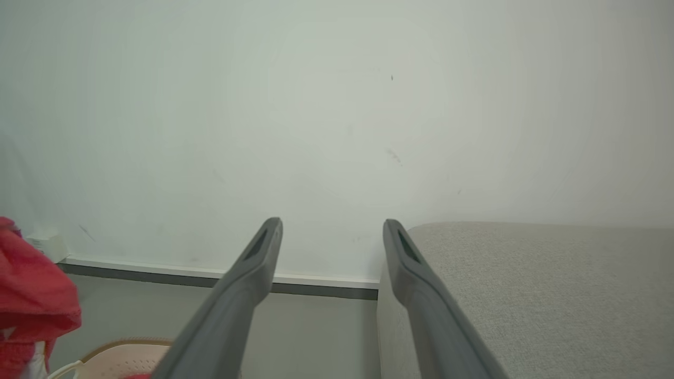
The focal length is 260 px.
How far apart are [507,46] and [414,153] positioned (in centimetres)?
26.2

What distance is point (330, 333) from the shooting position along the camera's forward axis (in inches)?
25.84

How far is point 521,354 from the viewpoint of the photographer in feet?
0.78

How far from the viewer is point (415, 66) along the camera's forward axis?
19.74 inches

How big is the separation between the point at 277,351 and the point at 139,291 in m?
0.50

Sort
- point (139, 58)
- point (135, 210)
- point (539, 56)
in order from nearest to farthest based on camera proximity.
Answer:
1. point (539, 56)
2. point (139, 58)
3. point (135, 210)

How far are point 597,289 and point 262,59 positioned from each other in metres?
0.66

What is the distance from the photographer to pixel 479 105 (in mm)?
520

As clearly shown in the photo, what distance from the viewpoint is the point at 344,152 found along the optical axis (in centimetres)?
58.6

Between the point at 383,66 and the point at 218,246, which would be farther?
the point at 218,246

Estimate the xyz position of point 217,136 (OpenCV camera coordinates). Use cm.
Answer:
(-27.7, -17.1, 59.4)

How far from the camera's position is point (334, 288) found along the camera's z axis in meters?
0.76

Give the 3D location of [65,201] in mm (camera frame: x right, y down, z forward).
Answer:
(-790, -23, 708)

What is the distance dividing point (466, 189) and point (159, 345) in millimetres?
710

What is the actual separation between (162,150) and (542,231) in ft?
2.71

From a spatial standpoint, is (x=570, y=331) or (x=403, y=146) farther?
(x=403, y=146)

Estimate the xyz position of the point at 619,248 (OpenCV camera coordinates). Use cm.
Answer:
(43.1, 6.0, 36.2)

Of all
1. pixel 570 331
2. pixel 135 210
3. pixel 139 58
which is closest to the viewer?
pixel 570 331

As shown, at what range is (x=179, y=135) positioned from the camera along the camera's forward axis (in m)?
0.60

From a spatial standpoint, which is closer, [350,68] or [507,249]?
[507,249]

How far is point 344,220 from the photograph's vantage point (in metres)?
0.66

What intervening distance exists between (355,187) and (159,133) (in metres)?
0.48

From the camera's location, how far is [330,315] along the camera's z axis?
0.71 metres
